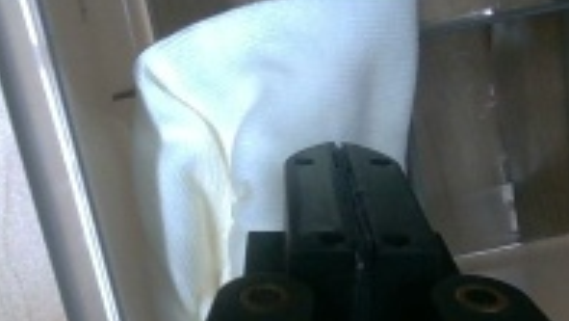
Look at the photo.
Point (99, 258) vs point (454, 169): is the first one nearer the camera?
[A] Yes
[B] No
A
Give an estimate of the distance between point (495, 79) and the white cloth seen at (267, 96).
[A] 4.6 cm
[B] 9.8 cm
B
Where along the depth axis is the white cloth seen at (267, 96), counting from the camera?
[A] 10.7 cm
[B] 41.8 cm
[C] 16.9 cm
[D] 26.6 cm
A
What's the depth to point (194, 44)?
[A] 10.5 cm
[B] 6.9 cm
A
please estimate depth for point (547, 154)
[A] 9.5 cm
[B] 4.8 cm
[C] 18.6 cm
C
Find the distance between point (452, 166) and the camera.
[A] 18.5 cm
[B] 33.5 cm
A
